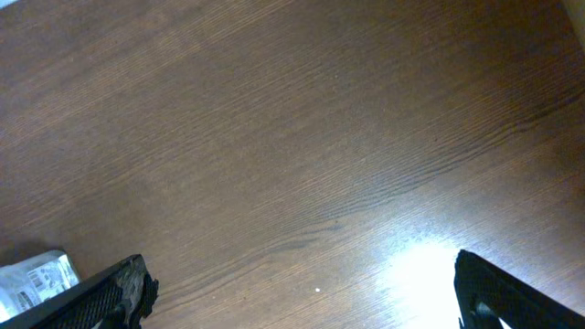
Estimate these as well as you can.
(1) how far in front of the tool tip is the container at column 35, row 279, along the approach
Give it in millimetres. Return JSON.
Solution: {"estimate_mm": 150}
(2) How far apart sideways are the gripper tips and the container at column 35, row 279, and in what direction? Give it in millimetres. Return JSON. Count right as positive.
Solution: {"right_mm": -261}
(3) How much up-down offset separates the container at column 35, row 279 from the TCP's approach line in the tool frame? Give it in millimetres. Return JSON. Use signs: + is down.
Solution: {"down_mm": 161}
